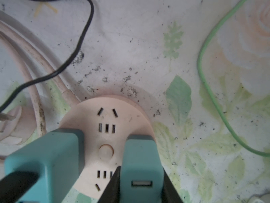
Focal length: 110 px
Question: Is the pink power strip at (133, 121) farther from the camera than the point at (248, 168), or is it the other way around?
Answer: the point at (248, 168)

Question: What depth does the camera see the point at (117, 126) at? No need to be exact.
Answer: 4 in

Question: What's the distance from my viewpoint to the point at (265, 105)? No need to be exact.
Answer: 5 in

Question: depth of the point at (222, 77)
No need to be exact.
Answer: 5 in

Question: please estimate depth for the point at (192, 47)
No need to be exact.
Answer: 5 in

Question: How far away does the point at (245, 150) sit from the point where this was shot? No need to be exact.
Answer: 5 in

